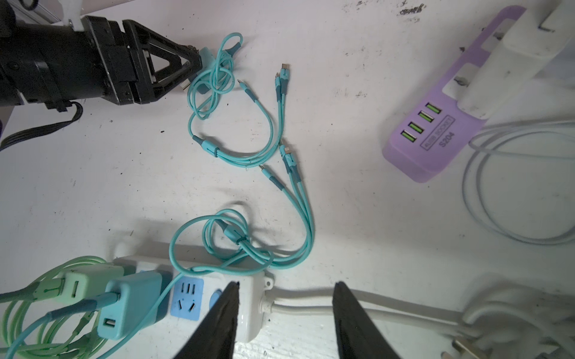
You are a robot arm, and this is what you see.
Query: Which way in the image should the teal charger be dragged so it ends up nearer the purple USB socket block @ (x=422, y=152), left or right?
Result: right
Query: Dragging the mouse pointer from the purple USB socket block @ (x=422, y=152) to the white power strip in this image, which way would it move, right or left?
Result: left
Query: Which one, the teal charger or the white power strip, is not the rightmost of the two?
Result: the teal charger
Query: A scanner reads this picture one horizontal line at a time, beginning with the bottom line. Which of the purple USB socket block @ (x=422, y=152) or the teal charger does it reach first?
Result: the teal charger
